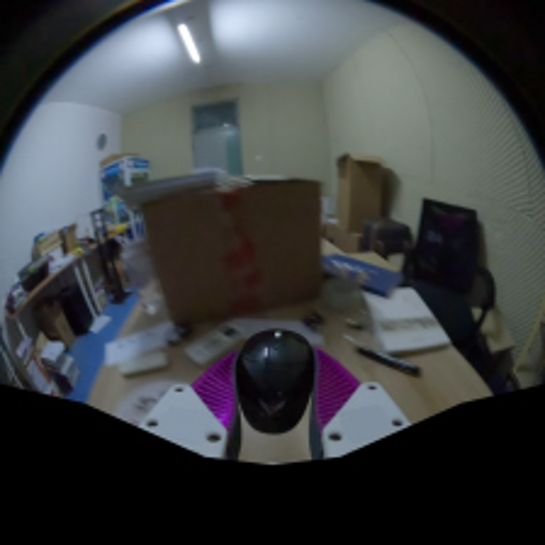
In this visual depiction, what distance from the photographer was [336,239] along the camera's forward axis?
7.946 feet

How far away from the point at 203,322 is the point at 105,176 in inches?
139.39

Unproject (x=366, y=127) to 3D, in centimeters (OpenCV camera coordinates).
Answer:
(117.3, -181.3, 201.5)

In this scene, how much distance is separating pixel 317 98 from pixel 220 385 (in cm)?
438.5

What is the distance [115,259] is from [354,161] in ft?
10.18

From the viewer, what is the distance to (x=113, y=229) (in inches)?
90.57

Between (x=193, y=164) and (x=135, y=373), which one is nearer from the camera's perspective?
(x=135, y=373)

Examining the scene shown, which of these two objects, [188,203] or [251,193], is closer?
[188,203]

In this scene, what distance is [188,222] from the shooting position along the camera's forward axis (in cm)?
41.3

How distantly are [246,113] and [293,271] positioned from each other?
368.6 cm

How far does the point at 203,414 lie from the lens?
0.256 feet

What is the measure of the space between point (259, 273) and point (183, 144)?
3.72 meters

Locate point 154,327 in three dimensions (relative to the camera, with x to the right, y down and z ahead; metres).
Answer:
(-0.324, 0.151, 0.504)

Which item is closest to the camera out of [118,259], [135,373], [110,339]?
[135,373]

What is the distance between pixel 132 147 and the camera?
282.2cm

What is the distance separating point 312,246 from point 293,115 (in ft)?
12.12

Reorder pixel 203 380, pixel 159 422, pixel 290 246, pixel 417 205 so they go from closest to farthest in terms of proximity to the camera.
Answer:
pixel 159 422 → pixel 203 380 → pixel 290 246 → pixel 417 205

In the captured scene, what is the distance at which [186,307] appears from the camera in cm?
48.8

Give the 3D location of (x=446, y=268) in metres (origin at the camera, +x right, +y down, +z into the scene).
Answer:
(1.115, -0.020, 1.020)

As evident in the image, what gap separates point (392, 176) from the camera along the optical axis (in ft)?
5.97

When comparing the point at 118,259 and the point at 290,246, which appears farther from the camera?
the point at 118,259

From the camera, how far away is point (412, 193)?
1581 mm

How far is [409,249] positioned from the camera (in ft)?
3.73
